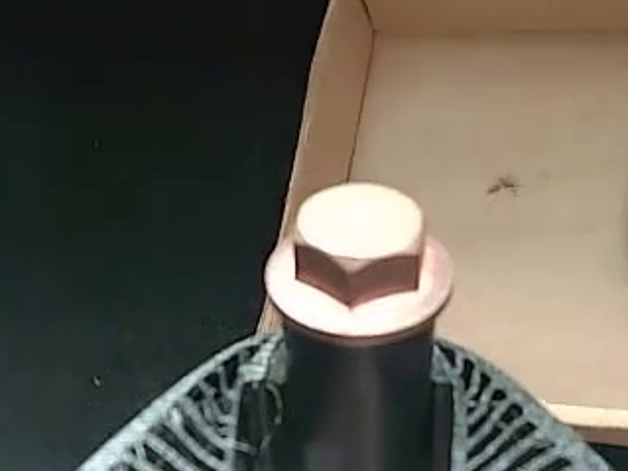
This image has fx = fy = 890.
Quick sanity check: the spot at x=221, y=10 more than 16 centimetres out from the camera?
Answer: Yep.
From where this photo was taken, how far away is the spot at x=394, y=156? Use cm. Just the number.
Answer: 33.4
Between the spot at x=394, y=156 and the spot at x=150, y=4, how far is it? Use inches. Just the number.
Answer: 6.0
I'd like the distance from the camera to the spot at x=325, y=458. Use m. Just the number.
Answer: 0.121
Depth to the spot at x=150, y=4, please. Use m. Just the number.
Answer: 0.414
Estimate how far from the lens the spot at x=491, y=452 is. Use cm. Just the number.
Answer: 10.4
